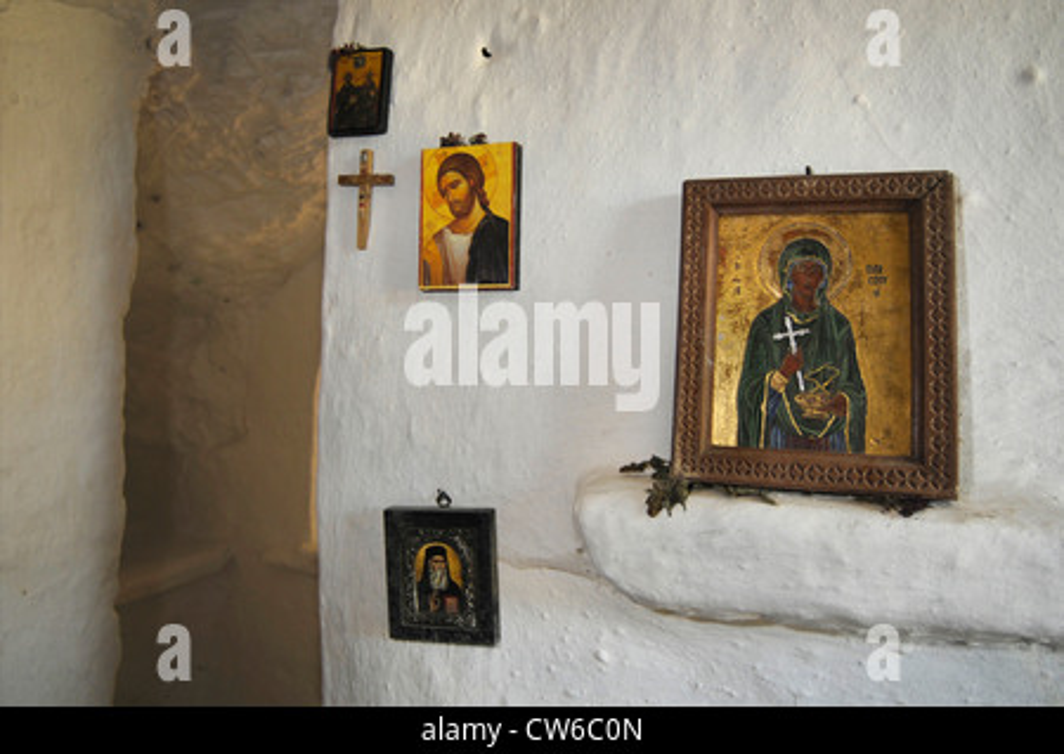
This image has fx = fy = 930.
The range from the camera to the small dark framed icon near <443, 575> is one hundred twenty-four centimetres.
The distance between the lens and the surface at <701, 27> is one hundred twenty-one centimetres.
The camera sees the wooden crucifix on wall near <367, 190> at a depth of one hundred thirty-one centimetres.
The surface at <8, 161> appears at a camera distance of one hundred thirty-four centimetres.
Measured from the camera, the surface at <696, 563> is one hundred eleven centimetres away.
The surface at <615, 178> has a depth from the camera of one hundred twenty-four centimetres.
